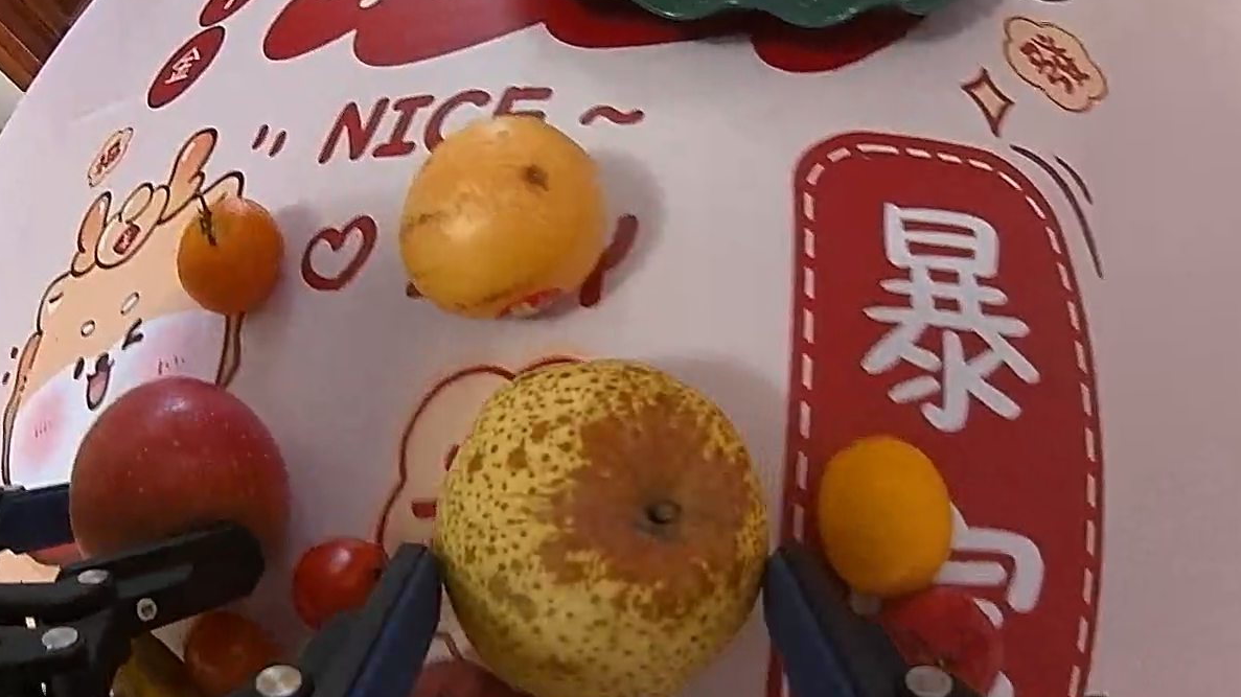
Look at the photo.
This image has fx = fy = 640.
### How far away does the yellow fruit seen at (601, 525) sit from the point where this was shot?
104 mm.

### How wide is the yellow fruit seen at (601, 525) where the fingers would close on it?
62 mm.

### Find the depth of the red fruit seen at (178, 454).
130 mm.

